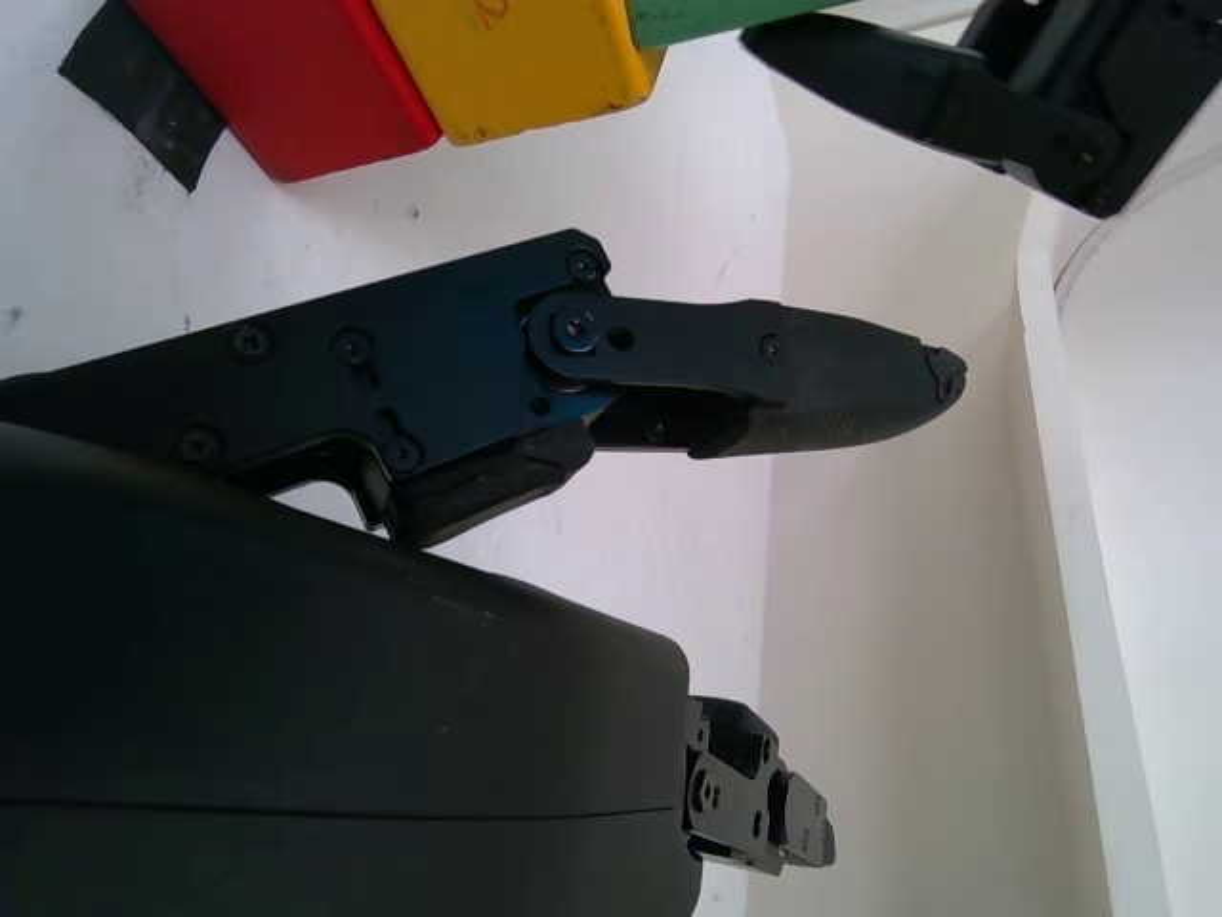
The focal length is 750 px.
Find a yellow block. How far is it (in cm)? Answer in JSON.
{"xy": [503, 67], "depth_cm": 14.2}
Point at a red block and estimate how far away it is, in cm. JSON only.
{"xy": [308, 77], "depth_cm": 14.9}
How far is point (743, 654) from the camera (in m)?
0.550
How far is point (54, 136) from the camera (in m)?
0.132
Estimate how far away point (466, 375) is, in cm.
8.4
